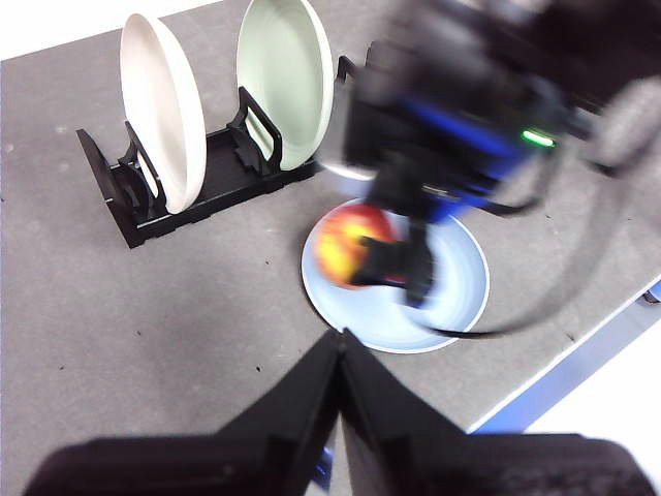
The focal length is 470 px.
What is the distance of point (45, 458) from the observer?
394 millimetres

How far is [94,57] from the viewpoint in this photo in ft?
2.293

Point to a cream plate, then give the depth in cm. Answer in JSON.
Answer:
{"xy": [163, 112], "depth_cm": 51.7}

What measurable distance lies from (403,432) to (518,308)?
1.510 ft

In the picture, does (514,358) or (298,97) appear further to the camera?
(298,97)

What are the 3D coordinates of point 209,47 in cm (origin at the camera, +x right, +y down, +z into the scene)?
(-20.0, -31.2, 72.9)

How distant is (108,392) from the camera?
428mm

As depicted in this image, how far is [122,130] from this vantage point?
0.616 metres

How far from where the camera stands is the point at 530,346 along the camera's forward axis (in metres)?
0.474

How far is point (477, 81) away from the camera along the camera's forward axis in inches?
9.42

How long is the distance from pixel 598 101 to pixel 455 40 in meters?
0.086

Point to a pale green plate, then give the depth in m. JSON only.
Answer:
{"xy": [284, 78], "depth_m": 0.556}

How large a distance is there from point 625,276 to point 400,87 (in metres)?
0.419

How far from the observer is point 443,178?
0.917 ft

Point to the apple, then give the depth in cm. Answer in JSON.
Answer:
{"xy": [351, 246], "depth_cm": 34.5}

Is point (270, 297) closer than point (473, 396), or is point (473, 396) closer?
point (473, 396)

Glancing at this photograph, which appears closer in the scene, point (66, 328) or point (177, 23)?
point (66, 328)

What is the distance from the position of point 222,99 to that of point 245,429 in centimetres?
64.7

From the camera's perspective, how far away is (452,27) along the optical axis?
233mm

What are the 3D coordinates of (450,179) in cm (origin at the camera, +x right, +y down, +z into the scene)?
(6.7, -4.1, 27.9)
